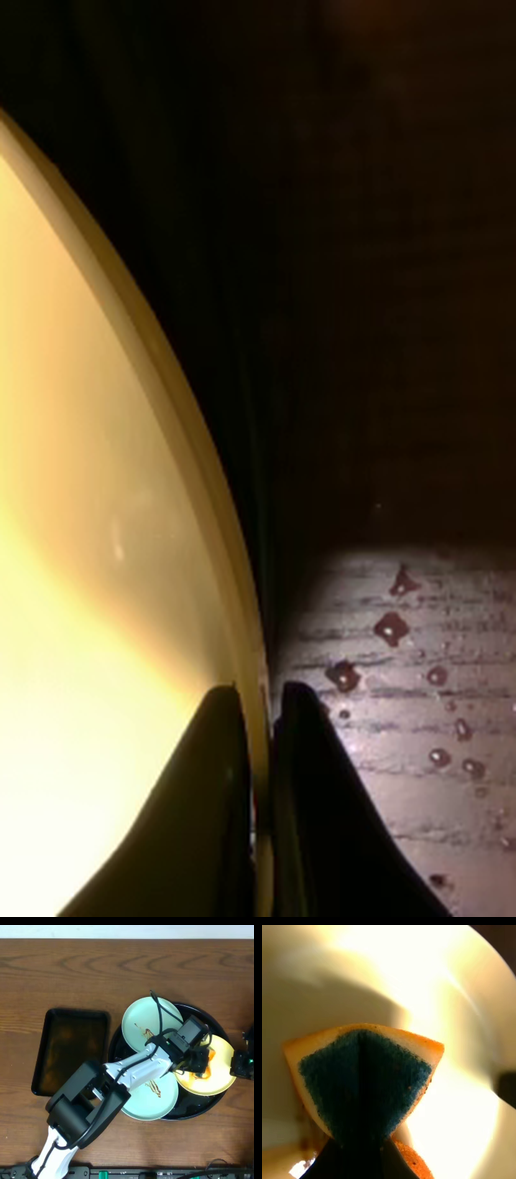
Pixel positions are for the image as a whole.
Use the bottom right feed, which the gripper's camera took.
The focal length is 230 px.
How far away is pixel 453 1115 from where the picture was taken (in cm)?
13.6

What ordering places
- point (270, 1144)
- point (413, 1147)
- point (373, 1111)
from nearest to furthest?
point (373, 1111) < point (270, 1144) < point (413, 1147)

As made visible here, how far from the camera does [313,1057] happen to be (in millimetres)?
67

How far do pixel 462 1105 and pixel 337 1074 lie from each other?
0.300ft

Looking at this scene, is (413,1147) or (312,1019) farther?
(413,1147)

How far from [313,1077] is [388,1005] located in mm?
52

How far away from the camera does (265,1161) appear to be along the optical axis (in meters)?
0.09

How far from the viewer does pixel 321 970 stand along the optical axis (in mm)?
88

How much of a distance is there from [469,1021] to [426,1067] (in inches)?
2.43

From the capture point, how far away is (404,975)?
0.334ft

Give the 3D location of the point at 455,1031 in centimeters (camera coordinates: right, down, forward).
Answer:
(3.3, -1.0, 12.2)

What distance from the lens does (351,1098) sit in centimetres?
6.8

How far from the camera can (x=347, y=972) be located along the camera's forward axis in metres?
0.09

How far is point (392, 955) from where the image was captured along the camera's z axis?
0.10m

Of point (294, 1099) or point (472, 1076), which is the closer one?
point (294, 1099)

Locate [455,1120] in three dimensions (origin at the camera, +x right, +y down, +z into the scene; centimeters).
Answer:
(3.7, 3.9, 13.6)

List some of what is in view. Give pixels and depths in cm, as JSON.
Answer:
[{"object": "folded orange-teal coarse sponge", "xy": [365, 1072], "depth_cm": 6.9}]
